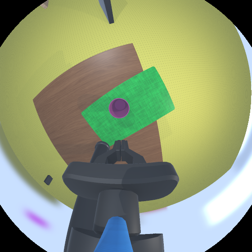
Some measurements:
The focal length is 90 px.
Operator: What's the distance to the surface at <25, 140> from the camera position?
(A) 1.26 m
(B) 1.81 m
Robot: A
Operator: What's the distance to the cup located at <118, 108> from the camera position?
(A) 0.30 m
(B) 0.20 m
(C) 0.14 m
(D) 0.44 m
Robot: D
Operator: What's the distance to the surface at <173, 58> from the camera position?
(A) 6.76 m
(B) 3.36 m
(C) 0.83 m
(D) 1.67 m
Robot: C
Operator: What's the distance to the surface at <159, 142> from the camera position?
(A) 0.53 m
(B) 0.26 m
(C) 1.07 m
Robot: A
Operator: What's the distance to the surface at <211, 139> from the camera position?
(A) 0.61 m
(B) 0.28 m
(C) 1.31 m
(D) 0.13 m
Robot: C
Operator: What's the distance to the surface at <180, 79> from the camera position?
(A) 0.47 m
(B) 0.93 m
(C) 1.83 m
(D) 3.61 m
Robot: B
Operator: How far is the cup located at <118, 108> from the surface at <25, 140>?
(A) 0.96 m
(B) 0.58 m
(C) 2.58 m
(D) 1.57 m
Robot: C
